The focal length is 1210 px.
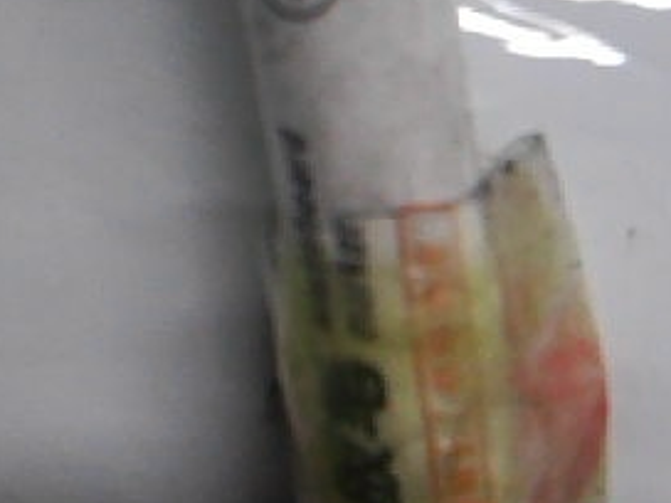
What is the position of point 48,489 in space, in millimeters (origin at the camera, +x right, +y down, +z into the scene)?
(-28, 23, 121)

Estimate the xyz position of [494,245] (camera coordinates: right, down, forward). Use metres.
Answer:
(0.012, 0.000, 0.092)

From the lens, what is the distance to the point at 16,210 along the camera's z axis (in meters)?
0.11

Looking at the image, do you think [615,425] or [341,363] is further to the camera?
[615,425]

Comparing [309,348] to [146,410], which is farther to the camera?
[146,410]

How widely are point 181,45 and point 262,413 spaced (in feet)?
0.12

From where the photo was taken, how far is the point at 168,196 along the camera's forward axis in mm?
114

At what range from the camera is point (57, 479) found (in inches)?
4.75

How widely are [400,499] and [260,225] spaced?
3.4 centimetres

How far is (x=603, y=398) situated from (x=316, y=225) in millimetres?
39

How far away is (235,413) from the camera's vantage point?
0.12 metres

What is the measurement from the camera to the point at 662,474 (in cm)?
12.4

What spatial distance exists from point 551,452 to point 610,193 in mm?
28

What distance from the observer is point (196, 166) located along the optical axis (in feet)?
0.37

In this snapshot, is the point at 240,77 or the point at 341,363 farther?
the point at 240,77

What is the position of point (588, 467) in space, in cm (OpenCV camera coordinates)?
(2.3, 2.0, 10.8)

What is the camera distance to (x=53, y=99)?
0.366 feet

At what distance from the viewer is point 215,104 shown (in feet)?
0.37

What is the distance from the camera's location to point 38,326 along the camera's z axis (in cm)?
11.7

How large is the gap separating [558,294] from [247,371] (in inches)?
1.26

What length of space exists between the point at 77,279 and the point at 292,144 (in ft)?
0.12
